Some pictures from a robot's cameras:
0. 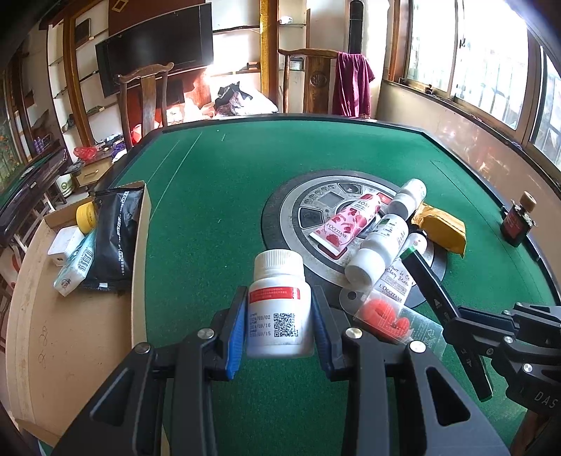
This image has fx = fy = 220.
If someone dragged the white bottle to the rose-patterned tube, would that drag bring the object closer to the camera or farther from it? farther
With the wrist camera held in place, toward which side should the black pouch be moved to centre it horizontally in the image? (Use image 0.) right
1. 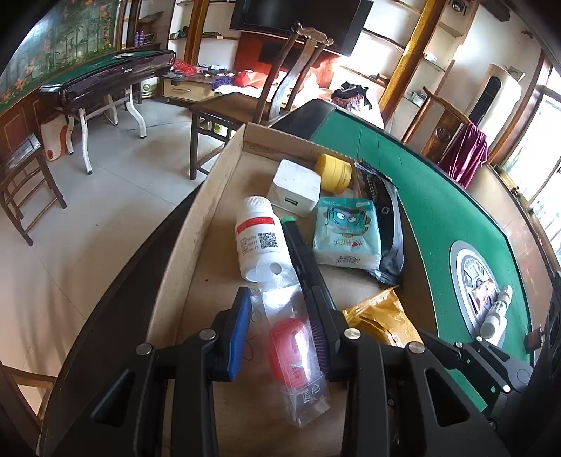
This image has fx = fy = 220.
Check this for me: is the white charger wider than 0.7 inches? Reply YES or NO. YES.
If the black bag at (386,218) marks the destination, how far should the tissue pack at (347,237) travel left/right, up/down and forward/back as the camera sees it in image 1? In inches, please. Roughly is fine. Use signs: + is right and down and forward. 2, -1, 1
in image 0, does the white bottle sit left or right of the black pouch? right
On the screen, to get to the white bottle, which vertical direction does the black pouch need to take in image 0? down
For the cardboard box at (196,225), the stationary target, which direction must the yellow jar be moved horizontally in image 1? left
